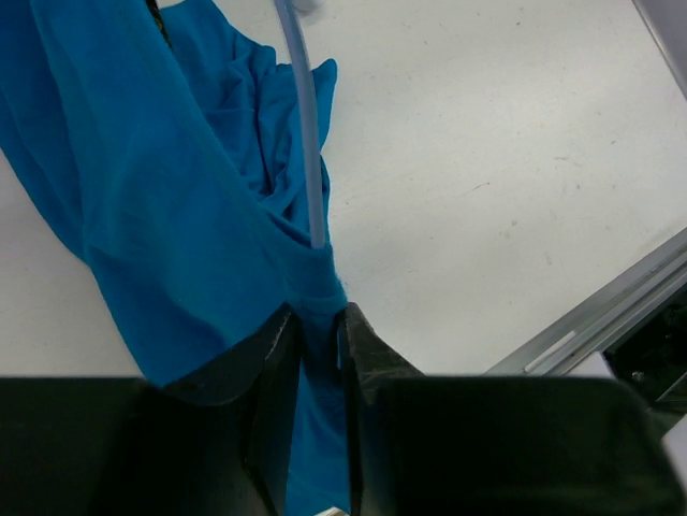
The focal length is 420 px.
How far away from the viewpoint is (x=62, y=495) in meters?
0.030

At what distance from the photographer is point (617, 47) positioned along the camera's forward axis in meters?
0.512

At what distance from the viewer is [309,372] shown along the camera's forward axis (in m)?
0.137

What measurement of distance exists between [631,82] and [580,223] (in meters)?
0.211

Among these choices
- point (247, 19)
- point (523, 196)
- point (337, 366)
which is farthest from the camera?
point (523, 196)

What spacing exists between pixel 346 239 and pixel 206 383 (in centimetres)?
30.1

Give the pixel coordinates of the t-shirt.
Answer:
(183, 194)

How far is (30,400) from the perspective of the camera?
34mm

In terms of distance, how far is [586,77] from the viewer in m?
0.489

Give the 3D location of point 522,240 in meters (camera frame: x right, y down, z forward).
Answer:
(0.190, -0.022, 0.426)

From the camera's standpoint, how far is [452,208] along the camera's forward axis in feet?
1.344

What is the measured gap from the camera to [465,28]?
451mm

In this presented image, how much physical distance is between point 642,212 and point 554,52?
21.0cm

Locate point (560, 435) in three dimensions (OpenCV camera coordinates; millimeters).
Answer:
(17, 13, 32)

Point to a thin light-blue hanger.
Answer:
(306, 129)

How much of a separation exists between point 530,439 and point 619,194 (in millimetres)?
547

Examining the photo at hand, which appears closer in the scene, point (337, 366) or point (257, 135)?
point (337, 366)

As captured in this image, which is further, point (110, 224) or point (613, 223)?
point (613, 223)

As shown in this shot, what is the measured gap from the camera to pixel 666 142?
50.9 centimetres
